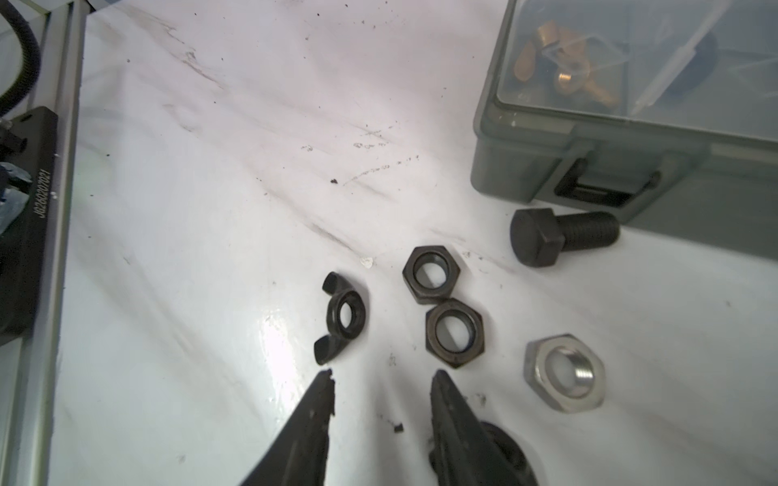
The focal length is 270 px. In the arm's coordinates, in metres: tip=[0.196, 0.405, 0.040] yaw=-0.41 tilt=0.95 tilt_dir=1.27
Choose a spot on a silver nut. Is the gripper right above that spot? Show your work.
Silver nut: pixel (571, 395)
Going straight down, the gripper lands at: (385, 382)
Error right in the image ≈ 0.069 m
Error up in the image ≈ -0.004 m
Image right, in the arm's axes = (cos(yaw), sin(yaw)) = (cos(-0.41), sin(-0.41)) = (0.917, -0.399)
Image up, in the arm's axes = (-sin(yaw), cos(yaw)) = (0.399, 0.917)
Move = error right · image right + error up · image up = 0.069 · (0.917, -0.399) + (-0.004) · (0.399, 0.917) = (0.062, -0.031) m
New position = tip + move = (0.196, 0.405) + (0.062, -0.031) = (0.258, 0.374) m
Distance to move = √(0.062² + (-0.031)²) = 0.069 m
Lined up (within 0.02 m)? 0.069 ≥ 0.02, so no
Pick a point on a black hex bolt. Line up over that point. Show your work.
Black hex bolt: pixel (544, 235)
Going straight down, the gripper lands at: (385, 382)
Error right in the image ≈ 0.069 m
Error up in the image ≈ 0.050 m
Image right, in the arm's axes = (cos(yaw), sin(yaw)) = (cos(-0.41), sin(-0.41)) = (0.917, -0.399)
Image up, in the arm's axes = (-sin(yaw), cos(yaw)) = (0.399, 0.917)
Move = error right · image right + error up · image up = 0.069 · (0.917, -0.399) + 0.050 · (0.399, 0.917) = (0.083, 0.018) m
New position = tip + move = (0.196, 0.405) + (0.083, 0.018) = (0.279, 0.423) m
Distance to move = √(0.083² + 0.018²) = 0.085 m
Already lined up (within 0.02 m)? 0.085 ≥ 0.02, so no
